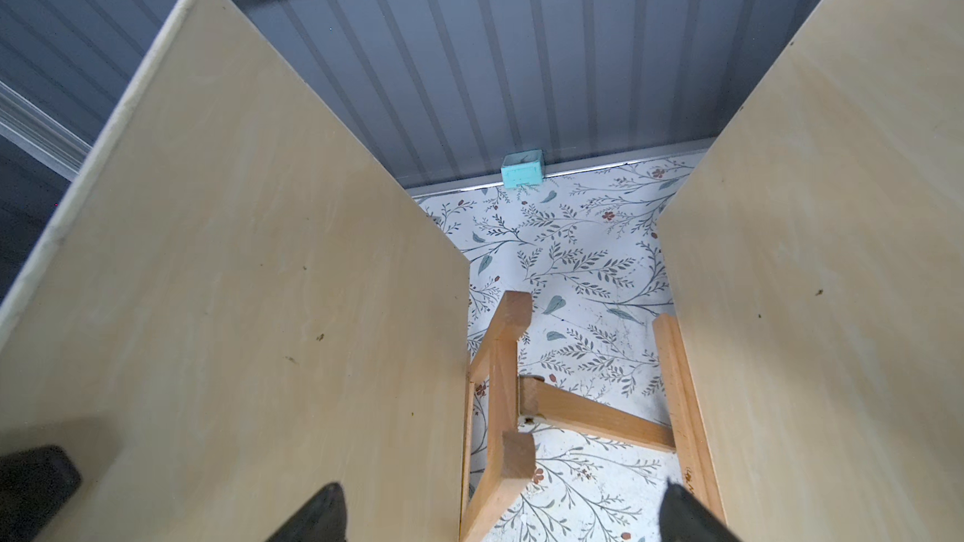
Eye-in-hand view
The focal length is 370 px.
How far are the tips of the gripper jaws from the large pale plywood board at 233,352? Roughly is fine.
approx. 14 centimeters
